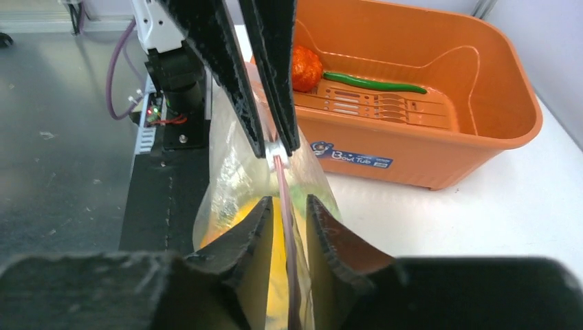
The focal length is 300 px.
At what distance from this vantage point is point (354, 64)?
590mm

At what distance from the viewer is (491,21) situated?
0.782 meters

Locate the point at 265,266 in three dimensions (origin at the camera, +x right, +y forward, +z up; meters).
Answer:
(-0.011, 0.119, -0.040)

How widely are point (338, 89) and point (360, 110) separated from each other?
0.213 feet

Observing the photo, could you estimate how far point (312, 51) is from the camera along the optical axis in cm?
55.9

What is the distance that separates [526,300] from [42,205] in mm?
571

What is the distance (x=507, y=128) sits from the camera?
0.424 m

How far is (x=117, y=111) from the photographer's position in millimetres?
549

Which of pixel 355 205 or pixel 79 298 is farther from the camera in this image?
pixel 355 205

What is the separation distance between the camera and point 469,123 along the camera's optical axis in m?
0.521

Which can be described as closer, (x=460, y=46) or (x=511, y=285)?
(x=511, y=285)

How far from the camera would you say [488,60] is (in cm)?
49.0

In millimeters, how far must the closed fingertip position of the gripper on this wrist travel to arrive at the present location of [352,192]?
350

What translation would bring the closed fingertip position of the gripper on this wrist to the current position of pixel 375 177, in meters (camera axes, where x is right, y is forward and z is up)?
(0.134, 0.322, 0.002)

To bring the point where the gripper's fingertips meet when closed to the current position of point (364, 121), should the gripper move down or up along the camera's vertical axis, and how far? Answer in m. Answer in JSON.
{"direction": "up", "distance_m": 0.072}

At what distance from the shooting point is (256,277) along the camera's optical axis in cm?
9.5

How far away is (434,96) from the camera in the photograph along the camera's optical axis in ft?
1.925

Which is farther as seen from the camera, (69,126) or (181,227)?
(69,126)

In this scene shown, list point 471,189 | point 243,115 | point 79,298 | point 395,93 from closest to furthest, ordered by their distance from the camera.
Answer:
point 79,298, point 243,115, point 471,189, point 395,93

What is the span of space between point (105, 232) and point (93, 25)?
522 millimetres

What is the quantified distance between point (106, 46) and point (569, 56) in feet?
3.203

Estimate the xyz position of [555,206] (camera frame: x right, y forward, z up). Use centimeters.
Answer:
(45.0, 50.2, -6.6)

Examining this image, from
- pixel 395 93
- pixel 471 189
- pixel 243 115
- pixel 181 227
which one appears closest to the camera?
pixel 243 115

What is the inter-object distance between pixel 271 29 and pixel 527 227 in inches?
22.02

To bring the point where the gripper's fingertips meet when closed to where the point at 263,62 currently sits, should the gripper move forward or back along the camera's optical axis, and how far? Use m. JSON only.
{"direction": "back", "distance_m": 0.041}

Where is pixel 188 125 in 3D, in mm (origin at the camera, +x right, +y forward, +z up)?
(-186, 531, 76)

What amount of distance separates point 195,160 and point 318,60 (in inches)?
11.42
